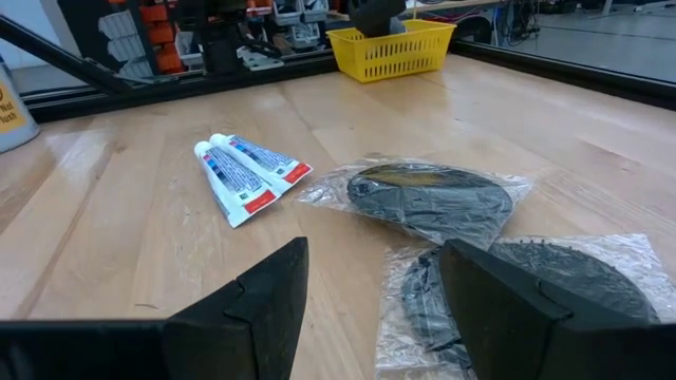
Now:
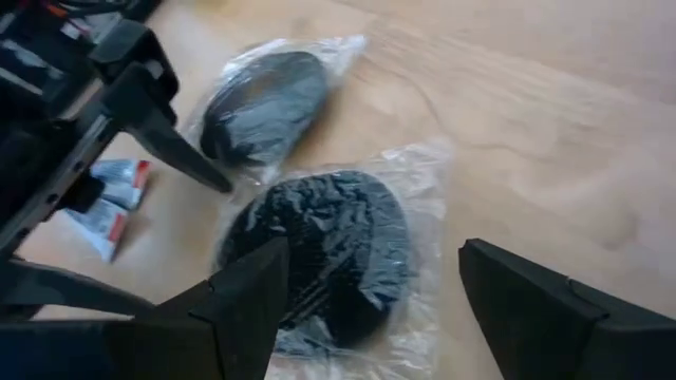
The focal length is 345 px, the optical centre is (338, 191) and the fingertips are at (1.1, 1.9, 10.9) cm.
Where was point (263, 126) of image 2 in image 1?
[465, 204]
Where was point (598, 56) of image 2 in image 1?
out of view
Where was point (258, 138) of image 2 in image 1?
[464, 211]
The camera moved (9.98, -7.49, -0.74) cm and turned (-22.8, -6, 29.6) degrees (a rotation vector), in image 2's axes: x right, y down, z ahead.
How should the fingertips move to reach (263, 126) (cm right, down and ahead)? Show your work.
Same point in image 1: (465, 204)
Lens distortion: small
With the camera's turn undone = (465, 204) rotated by (22.8, 6, -29.6) degrees = (473, -24)
Disparity in x = 473 - 263 = 210 px
Pixels from centre = 473 - 338 = 135 px
Depth = (focal length * move right - pixels from centre * move ahead) / disparity = (345 * 9.98 - 135 * (-0.74)) / 210 = (3443.1 - (-99.9)) / 210 = 3543 / 210 = 16.9 cm
Right of the camera = (x - centre x) * depth / focal length = (263 - 338) * 16.9 / 345 = -3.7 cm
Down from the camera = (y - centre y) * depth / focal length = (126 - 191) * 16.9 / 345 = -3.2 cm
From the fingertips = (right, down, depth) - fingertips = (-3.7, -3.2, 16.9) - (1.1, 1.9, 10.9) = (-4.8, -5.1, 6.0) cm
Between the fingers? no
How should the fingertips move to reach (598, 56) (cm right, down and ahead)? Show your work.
Same point in image 1: out of view, so can't triangulate
Depth ≈ 11.1 cm
Right of the camera = (x - centre x) * depth / focal length = (598 - 338) * 11.1 / 345 = 8.4 cm
Down from the camera = (y - centre y) * depth / focal length = (56 - 191) * 11.1 / 345 = -4.3 cm
From the fingertips = (right, down, depth) - fingertips = (8.4, -4.3, 11.1) - (1.1, 1.9, 10.9) = (7.3, -6.2, 0.2) cm
Between the fingers? no
